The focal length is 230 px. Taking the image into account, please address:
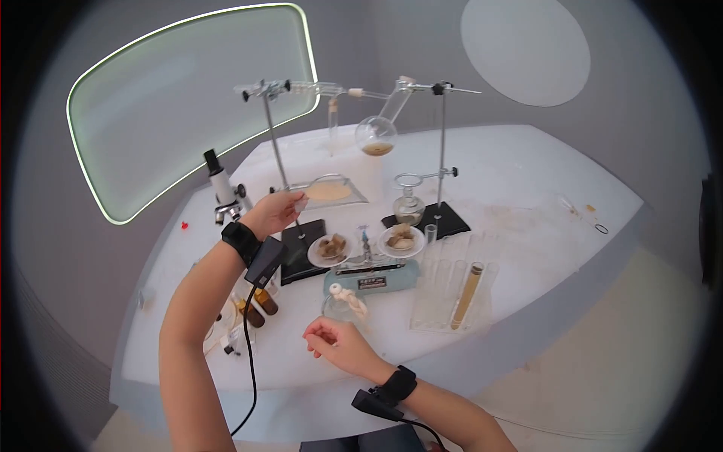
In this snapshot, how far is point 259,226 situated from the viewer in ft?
0.998

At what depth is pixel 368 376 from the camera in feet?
0.815

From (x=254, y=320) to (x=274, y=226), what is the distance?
0.210 m

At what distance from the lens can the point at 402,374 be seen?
0.847 ft

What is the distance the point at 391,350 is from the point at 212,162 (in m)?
0.484

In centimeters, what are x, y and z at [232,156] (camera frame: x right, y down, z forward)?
(-67.9, -39.0, 101.3)

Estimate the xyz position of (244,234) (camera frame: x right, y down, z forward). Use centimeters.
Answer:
(-15.8, 0.3, 27.8)

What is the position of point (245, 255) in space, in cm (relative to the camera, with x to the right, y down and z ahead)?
(-15.9, 3.1, 28.1)

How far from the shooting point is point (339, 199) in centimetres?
39.8

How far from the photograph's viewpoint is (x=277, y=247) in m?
0.296

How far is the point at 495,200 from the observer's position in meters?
0.613

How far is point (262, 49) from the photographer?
1.299 meters

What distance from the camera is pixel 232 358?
0.346 m

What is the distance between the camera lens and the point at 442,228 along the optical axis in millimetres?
546
